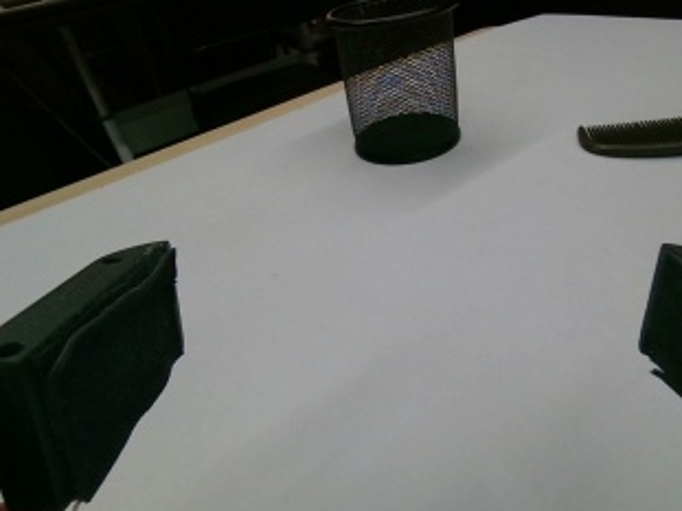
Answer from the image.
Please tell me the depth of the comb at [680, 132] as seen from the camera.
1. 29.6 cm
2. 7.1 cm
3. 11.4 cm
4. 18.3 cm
1
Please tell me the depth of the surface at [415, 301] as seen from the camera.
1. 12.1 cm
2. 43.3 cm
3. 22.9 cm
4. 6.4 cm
3
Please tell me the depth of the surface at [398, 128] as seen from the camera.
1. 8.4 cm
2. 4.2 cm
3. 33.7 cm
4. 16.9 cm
3
